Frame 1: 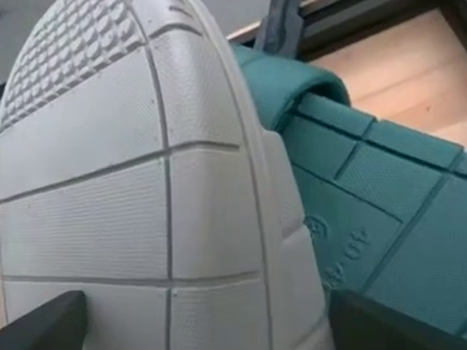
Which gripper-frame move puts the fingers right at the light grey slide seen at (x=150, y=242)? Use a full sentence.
Your fingertips get to the light grey slide seen at (x=150, y=242) if you move the hand 2 cm left, 2 cm up and 1 cm back.
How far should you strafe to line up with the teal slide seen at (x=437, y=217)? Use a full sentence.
The side offset from the fingertips to the teal slide seen at (x=437, y=217) works out to 7 cm right.
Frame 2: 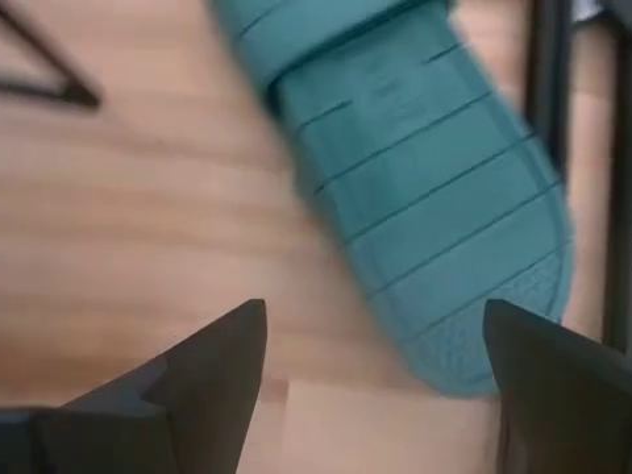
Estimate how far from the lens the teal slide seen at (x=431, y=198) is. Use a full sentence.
In camera coordinates, the teal slide seen at (x=431, y=198) has a depth of 19 cm.
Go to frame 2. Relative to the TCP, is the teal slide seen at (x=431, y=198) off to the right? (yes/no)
Yes
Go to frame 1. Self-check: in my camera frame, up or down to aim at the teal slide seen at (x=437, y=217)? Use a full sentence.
For the fingers to point right at the teal slide seen at (x=437, y=217), the wrist-cam view says move up.
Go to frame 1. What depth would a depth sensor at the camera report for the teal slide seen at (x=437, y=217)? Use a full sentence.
The teal slide seen at (x=437, y=217) lies at roughly 13 cm from the camera.
